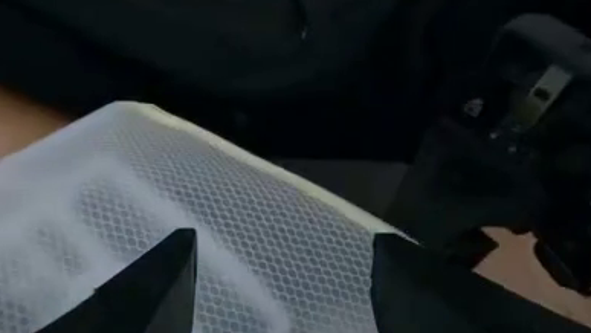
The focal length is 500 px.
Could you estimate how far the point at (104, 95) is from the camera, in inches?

11.8 in.

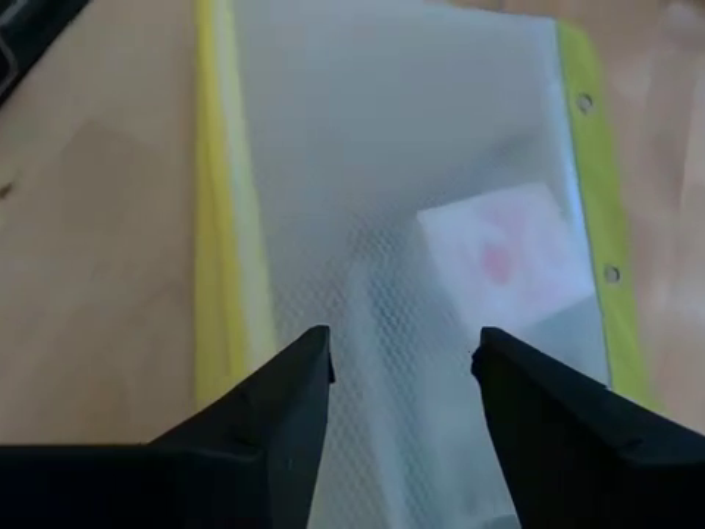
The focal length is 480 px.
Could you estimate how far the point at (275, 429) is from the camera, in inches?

2.5 in.

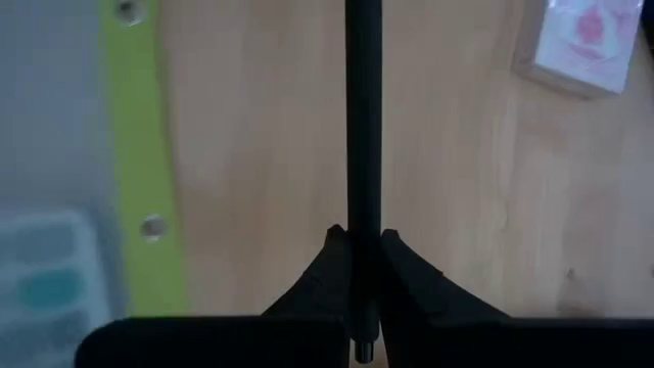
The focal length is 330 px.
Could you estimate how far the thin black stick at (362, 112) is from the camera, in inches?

3.5 in.

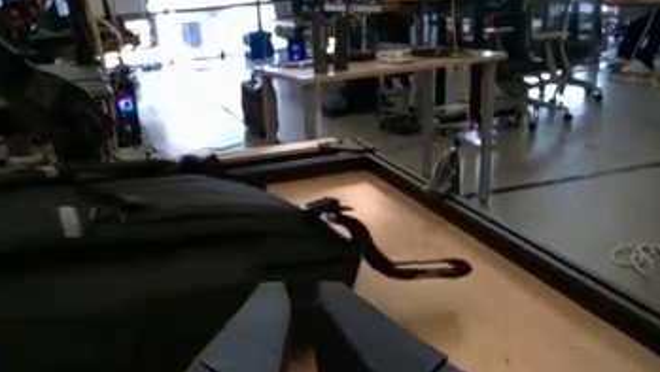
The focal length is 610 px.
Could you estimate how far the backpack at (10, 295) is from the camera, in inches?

12.4 in.

